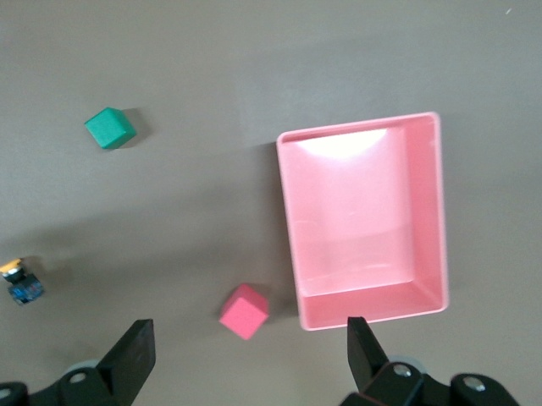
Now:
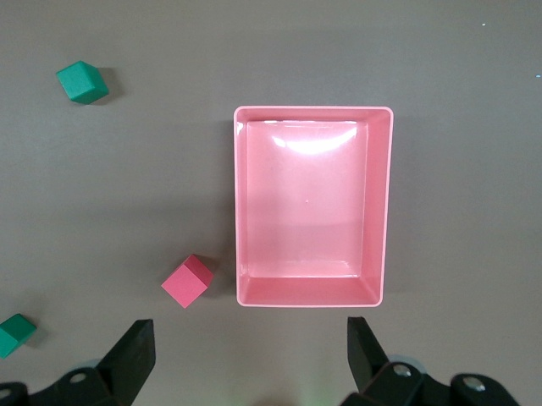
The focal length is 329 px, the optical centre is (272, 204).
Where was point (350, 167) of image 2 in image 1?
[391, 173]
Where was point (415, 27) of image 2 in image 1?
[440, 23]
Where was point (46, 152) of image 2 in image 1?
[80, 203]
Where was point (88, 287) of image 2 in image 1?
hidden
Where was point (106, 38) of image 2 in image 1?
[127, 79]
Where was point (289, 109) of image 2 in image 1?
[331, 128]
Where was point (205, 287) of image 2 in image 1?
[263, 315]
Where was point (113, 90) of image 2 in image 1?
[141, 130]
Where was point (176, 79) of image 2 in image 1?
[204, 110]
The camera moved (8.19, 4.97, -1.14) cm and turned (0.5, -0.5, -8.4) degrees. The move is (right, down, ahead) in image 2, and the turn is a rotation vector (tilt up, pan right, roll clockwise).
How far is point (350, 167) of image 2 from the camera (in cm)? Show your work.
Match in image 1: (391, 173)
Lens distortion: small
With the camera's turn undone = (391, 173) rotated by (-0.5, 0.5, 8.4) degrees = (397, 194)
Shift in x = 397 - 350 = 47 px
Pixels from centre = 397 - 272 = 125 px
Depth = (focal length * move right - pixels from centre * move ahead) / shift = (329 * 8.19 - 125 * (-1.14)) / 47 = (2694.51 - (-142.5)) / 47 = 2837.01 / 47 = 60.4 cm
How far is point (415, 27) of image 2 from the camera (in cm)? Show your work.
Match in image 1: (440, 23)
Lens distortion: small
With the camera's turn undone = (440, 23) rotated by (-0.5, 0.5, 8.4) degrees = (467, 52)
Shift in x = 467 - 415 = 52 px
Pixels from centre = 467 - 272 = 195 px
Depth = (focal length * move right - pixels from centre * move ahead) / shift = (329 * 8.19 - 195 * (-1.14)) / 52 = (2694.51 - (-222.3)) / 52 = 2916.81 / 52 = 56.1 cm
